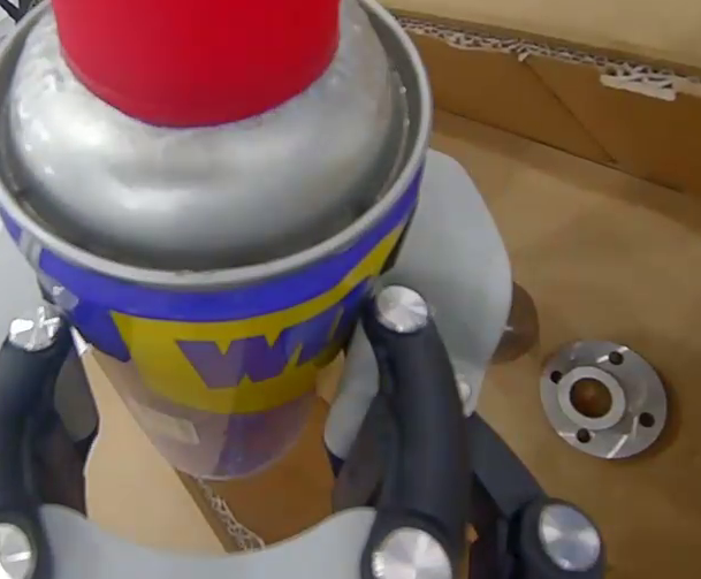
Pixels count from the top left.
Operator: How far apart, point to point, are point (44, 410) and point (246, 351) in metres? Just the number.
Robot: 0.032
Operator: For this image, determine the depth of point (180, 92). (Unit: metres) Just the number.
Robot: 0.055
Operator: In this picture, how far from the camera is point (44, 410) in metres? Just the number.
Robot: 0.078
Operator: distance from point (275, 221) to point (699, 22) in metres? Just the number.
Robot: 0.148
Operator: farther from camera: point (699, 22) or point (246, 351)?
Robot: point (699, 22)
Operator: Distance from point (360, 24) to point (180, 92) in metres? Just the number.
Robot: 0.033
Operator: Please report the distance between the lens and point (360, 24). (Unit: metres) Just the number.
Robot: 0.075
